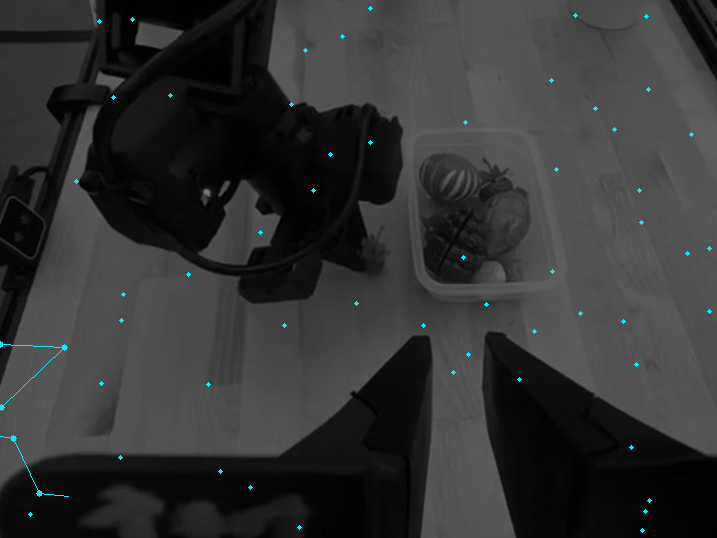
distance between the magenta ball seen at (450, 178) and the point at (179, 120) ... 24.0 cm
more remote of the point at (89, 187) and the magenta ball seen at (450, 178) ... the magenta ball seen at (450, 178)
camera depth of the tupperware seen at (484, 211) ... 40.6 cm
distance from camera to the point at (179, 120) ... 25.4 cm
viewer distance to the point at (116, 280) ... 44.3 cm
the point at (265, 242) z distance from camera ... 45.4 cm
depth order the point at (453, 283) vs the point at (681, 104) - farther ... the point at (681, 104)
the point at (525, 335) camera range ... 39.6 cm
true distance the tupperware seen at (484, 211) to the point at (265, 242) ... 20.0 cm
